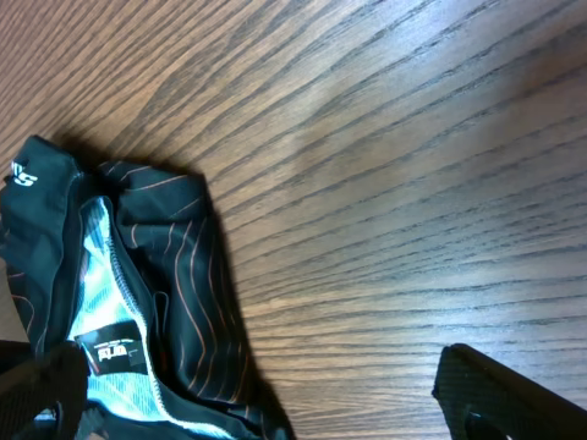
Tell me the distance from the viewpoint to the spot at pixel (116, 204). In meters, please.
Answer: 0.20 m.
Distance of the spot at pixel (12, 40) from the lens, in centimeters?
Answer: 20 cm.
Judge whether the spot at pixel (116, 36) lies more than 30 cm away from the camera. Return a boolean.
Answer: False
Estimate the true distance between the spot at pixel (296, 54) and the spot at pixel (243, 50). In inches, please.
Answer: 1 in.
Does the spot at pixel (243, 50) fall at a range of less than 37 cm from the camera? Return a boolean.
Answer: True
